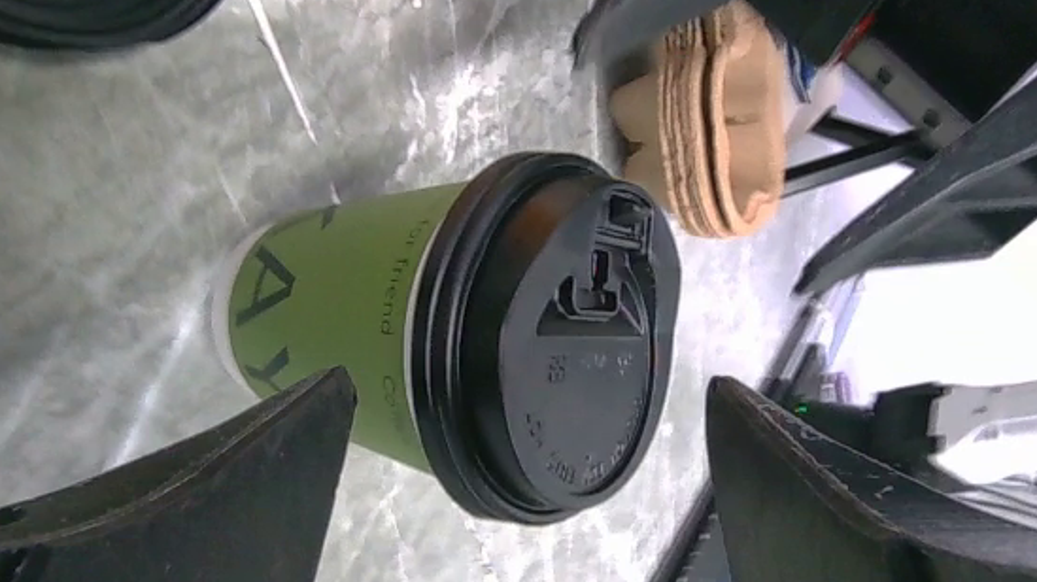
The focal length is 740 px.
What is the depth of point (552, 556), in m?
0.38
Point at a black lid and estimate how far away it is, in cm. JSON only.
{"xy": [550, 276], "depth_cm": 15.5}
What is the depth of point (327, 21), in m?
0.25
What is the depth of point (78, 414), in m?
0.19
